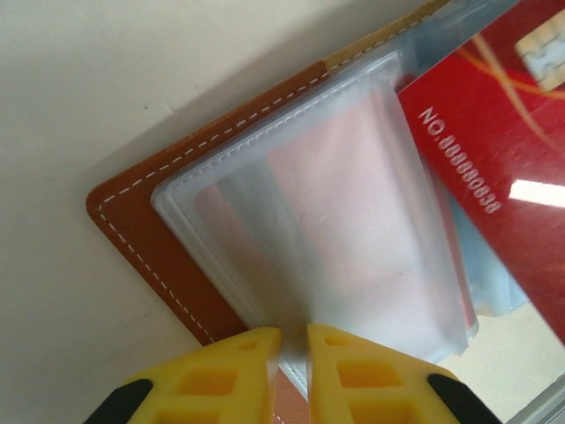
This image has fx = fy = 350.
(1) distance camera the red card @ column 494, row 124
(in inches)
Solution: 3.0 inches or so.
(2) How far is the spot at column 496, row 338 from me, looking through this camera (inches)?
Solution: 5.9 inches or so.
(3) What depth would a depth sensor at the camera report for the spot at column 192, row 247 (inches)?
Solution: Roughly 3.0 inches.
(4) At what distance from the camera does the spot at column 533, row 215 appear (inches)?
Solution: Looks like 3.2 inches.
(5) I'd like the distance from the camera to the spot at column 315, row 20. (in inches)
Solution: The depth is 3.2 inches.
